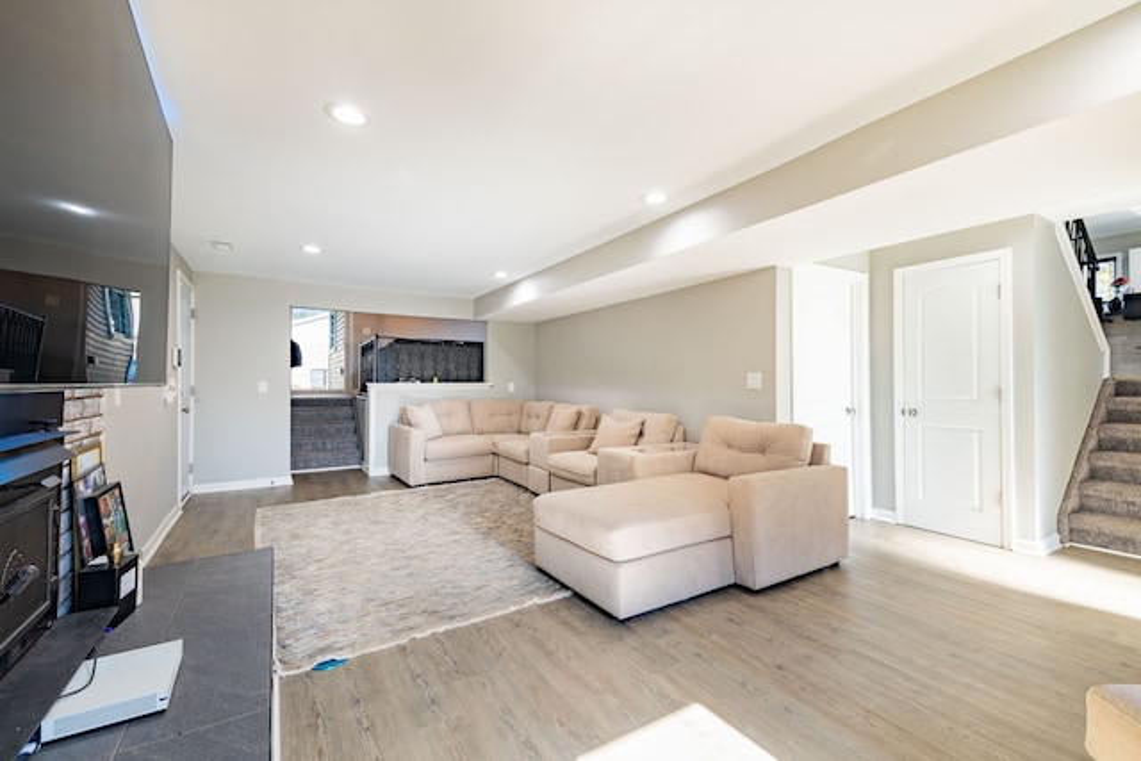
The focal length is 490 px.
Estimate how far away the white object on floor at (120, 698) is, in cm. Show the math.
Edge pixels: (40, 742), (182, 641)
Actual span ≈ 37.9 cm
Span in the image = √((182 - 40)² + (742 - 641)²) = 174 px
Depth = focal length · actual span / span in the image = 490 · 37.9 / 174 = 106.7 cm
